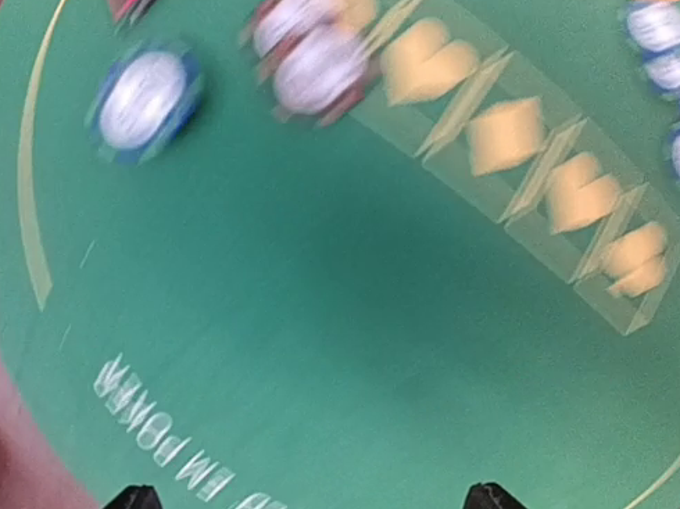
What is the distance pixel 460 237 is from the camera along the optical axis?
18.4 centimetres

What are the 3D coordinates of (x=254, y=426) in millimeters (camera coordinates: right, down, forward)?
(-33, 68, 176)

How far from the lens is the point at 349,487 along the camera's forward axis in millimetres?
181

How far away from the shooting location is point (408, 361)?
0.182 meters

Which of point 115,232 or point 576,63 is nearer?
point 115,232

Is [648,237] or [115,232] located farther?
[648,237]

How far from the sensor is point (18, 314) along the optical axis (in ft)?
0.536

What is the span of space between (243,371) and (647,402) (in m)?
0.200

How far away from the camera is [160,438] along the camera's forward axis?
0.562 ft

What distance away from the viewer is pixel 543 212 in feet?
0.618

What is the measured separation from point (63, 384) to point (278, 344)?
0.093 m

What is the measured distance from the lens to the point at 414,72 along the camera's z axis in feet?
0.592

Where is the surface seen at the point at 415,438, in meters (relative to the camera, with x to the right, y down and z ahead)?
(0.032, 0.076, 0.183)

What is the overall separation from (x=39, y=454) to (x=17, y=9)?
20.5cm

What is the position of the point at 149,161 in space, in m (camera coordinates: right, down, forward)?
(-0.073, -0.036, 0.169)

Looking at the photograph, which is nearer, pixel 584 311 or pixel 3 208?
pixel 3 208

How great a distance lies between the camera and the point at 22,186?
0.534 ft

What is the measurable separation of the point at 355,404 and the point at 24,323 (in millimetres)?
142

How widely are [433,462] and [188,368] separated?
4.31 inches

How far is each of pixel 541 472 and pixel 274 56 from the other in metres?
0.217

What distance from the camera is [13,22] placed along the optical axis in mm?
160
